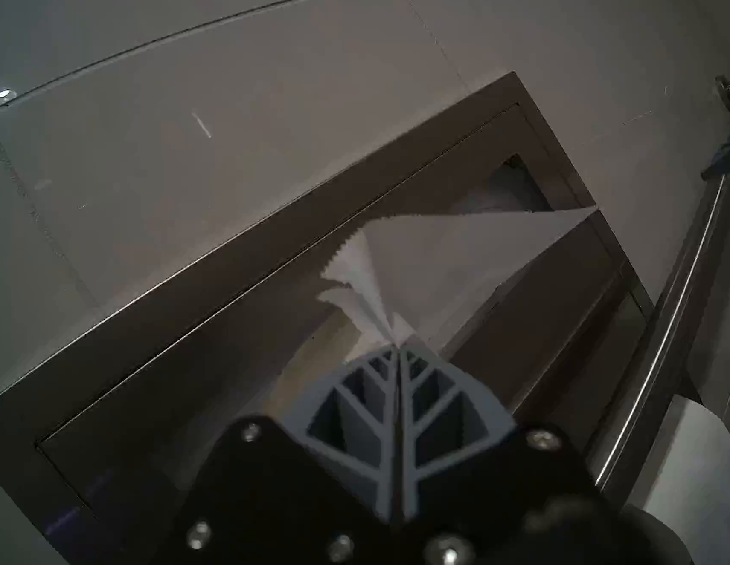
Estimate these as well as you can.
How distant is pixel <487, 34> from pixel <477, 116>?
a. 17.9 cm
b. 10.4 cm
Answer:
b. 10.4 cm
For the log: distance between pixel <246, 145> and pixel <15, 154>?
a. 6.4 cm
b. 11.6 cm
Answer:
b. 11.6 cm
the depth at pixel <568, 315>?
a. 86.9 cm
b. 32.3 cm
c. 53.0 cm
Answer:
b. 32.3 cm
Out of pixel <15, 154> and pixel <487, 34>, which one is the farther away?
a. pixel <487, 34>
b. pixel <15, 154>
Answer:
a. pixel <487, 34>
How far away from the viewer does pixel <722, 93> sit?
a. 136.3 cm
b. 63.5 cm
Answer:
b. 63.5 cm
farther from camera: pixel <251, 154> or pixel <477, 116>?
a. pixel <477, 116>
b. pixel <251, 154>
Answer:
a. pixel <477, 116>
